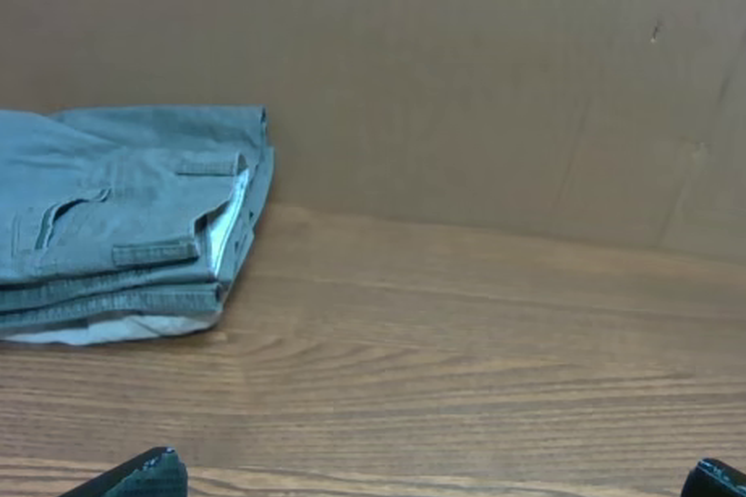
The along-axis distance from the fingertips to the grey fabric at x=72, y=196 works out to 298 mm.
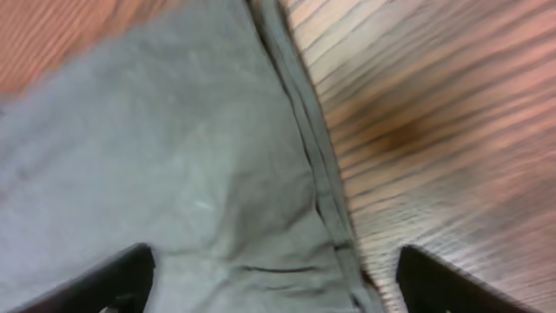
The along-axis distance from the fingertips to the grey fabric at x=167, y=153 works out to 85 mm.
